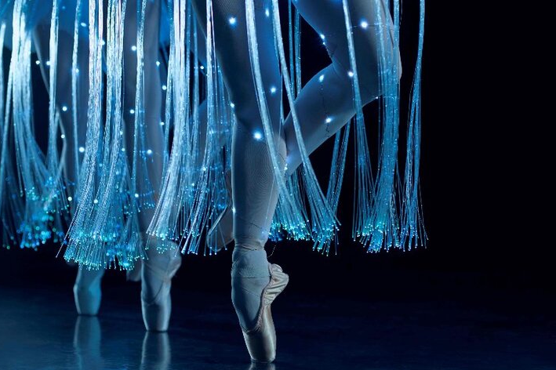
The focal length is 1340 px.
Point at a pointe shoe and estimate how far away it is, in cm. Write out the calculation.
Location: (265, 320)
Edge pixels: (257, 362), (277, 265)
Apparent span = √((277 − 257)² + (362 − 265)²) = 99 px
Real span ≈ 20.0 cm
Depth = focal length × real span ÷ apparent span = 1340 × 20.0 ÷ 99 = 270.7 cm
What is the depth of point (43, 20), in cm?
329.5
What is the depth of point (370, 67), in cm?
262.4
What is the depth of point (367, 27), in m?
2.60
